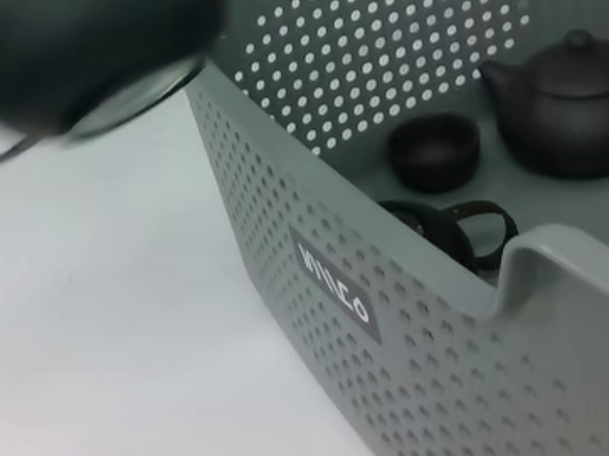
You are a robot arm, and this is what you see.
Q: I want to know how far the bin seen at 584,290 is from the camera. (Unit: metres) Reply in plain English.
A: The range from the camera to the bin seen at 584,290 is 0.199 metres.
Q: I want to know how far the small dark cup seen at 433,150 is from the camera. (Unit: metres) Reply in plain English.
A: The range from the camera to the small dark cup seen at 433,150 is 0.534 metres.
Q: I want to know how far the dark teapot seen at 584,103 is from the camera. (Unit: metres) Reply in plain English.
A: The range from the camera to the dark teapot seen at 584,103 is 0.491 metres.
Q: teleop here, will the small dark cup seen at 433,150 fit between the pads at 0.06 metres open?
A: Yes
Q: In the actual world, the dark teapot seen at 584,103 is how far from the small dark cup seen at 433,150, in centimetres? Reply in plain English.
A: Measured point to point, the dark teapot seen at 584,103 and the small dark cup seen at 433,150 are 7.9 centimetres apart.
